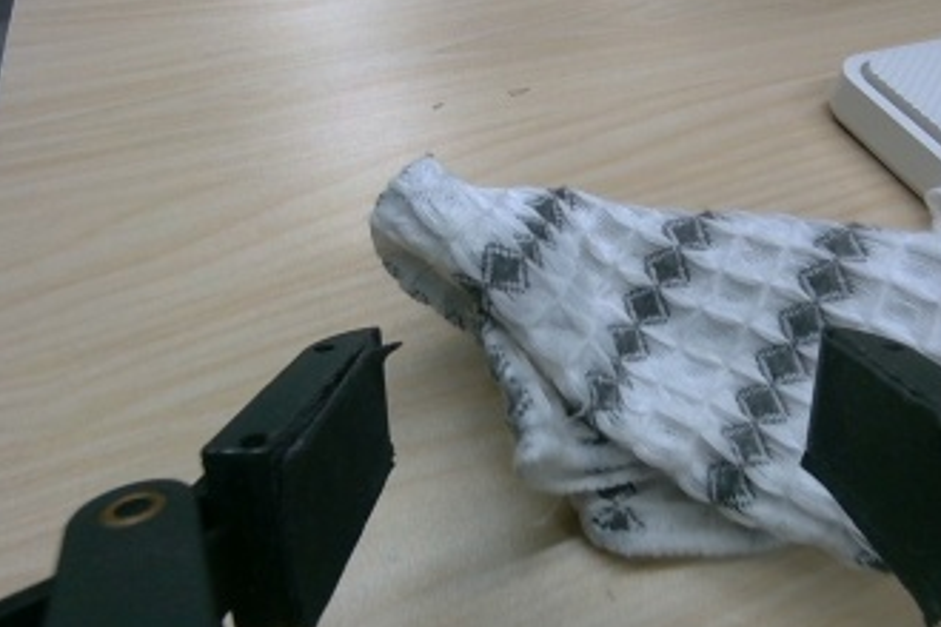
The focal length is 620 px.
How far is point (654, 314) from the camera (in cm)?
14.9
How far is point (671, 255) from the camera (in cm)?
15.2
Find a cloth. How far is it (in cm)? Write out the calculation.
Position in the image: (648, 312)
Edge pixels: (724, 553), (771, 218)
Size in the image = √((771 - 724)² + (553 - 218)²) = 338 px
Physical size ≈ 8.0 cm
Depth = focal length · physical size / size in the image = 620 · 8.0 / 338 = 14.7 cm
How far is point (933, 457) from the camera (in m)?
0.07
